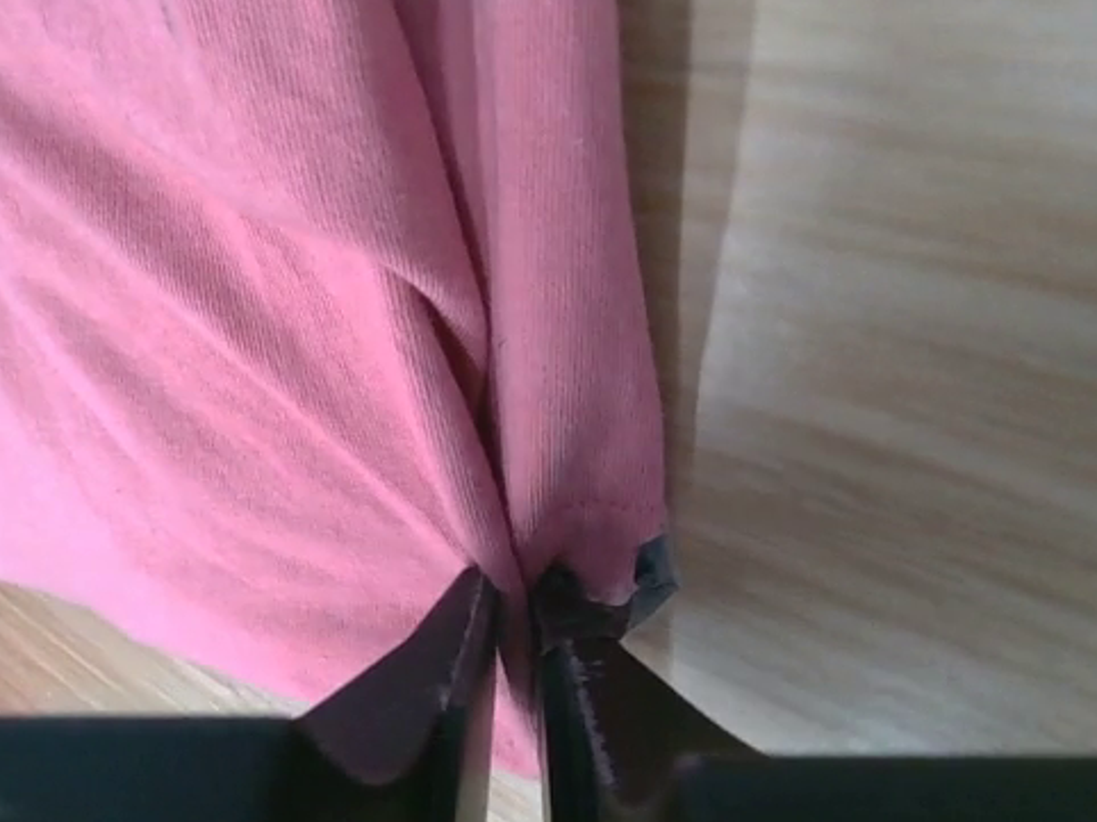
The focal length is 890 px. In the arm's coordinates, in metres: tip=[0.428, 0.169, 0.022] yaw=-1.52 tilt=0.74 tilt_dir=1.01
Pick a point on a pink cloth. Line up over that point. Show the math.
Pink cloth: pixel (221, 306)
Spot straight below the gripper: (541, 569)
Error right in the picture ≈ -0.055 m
Error up in the picture ≈ 0.041 m
Picture right, in the arm's axes = (cos(yaw), sin(yaw)) = (cos(-1.52), sin(-1.52)) = (0.051, -0.999)
Picture up, in the arm's axes = (-sin(yaw), cos(yaw)) = (0.999, 0.051)
Move = error right * picture right + error up * picture up = -0.055 * (0.051, -0.999) + 0.041 * (0.999, 0.051) = (0.038, 0.057) m
New position = tip + move = (0.428, 0.169) + (0.038, 0.057) = (0.466, 0.226) m
Distance to move = sqrt(0.038^2 + 0.057^2) = 0.069 m
Lined up to begin with (within 0.02 m)? 0.069 >= 0.02, so no
